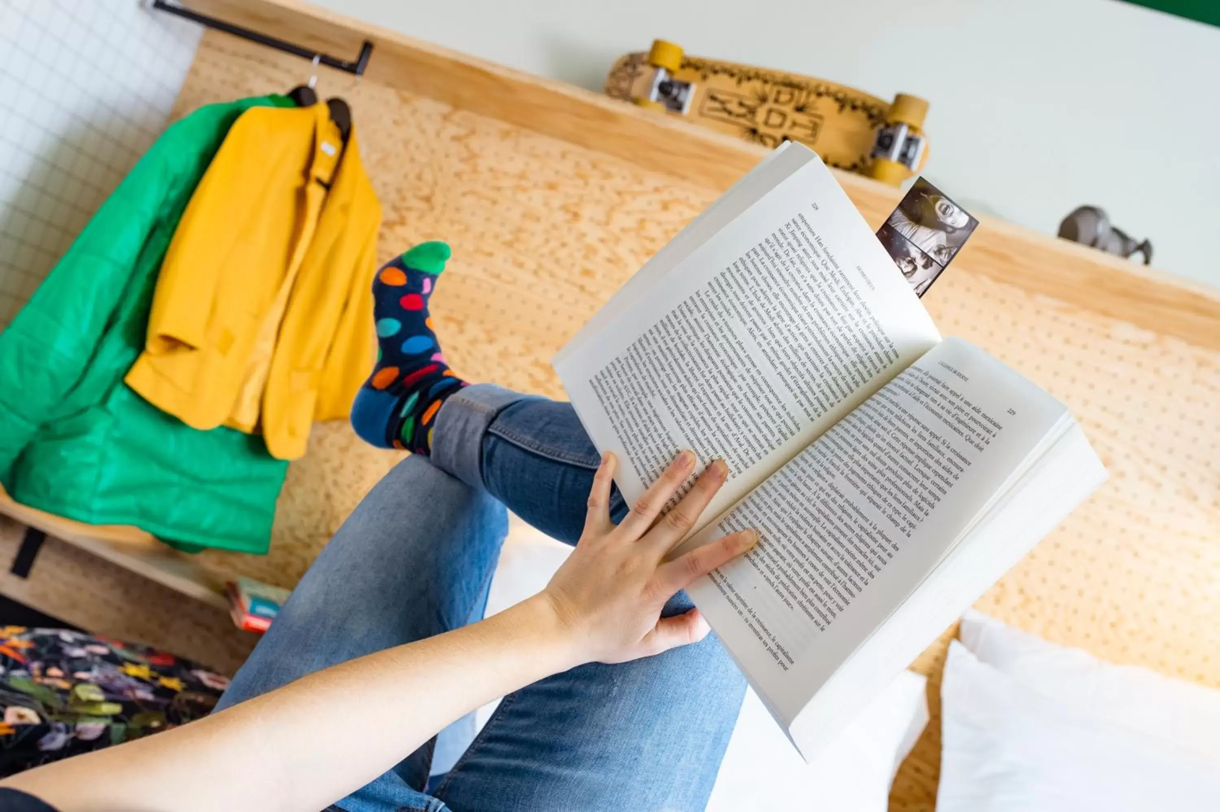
How long would a straight line from the skateboard truck at [899, 140] to the yellow skateboard at [780, 110] be? Reply in plain English. Somewhere around 0.9 feet.
Please estimate the real-world length of the yellow skateboard at [780, 110], taking its longest visible dimension. Reply in plain English. Around 2.3 feet long.
